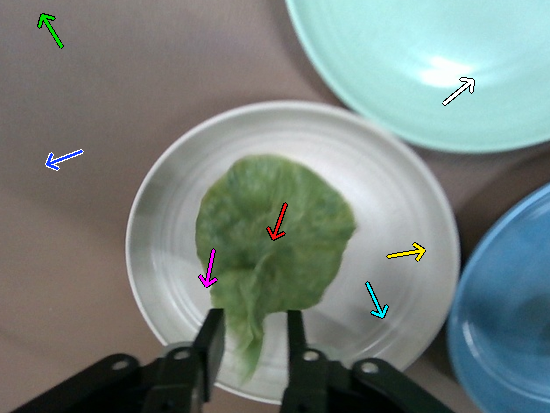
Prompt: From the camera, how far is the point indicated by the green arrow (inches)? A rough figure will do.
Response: approx. 8 in

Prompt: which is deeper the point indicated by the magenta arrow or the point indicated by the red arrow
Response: the point indicated by the magenta arrow

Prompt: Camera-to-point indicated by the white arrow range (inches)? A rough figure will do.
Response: approx. 7 in

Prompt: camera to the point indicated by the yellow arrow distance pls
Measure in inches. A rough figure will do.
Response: approx. 8 in

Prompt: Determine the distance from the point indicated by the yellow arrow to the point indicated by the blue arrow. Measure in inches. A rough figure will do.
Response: approx. 10 in

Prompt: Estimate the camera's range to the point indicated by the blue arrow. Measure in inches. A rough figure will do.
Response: approx. 9 in

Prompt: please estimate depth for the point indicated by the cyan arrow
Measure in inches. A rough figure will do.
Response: approx. 9 in

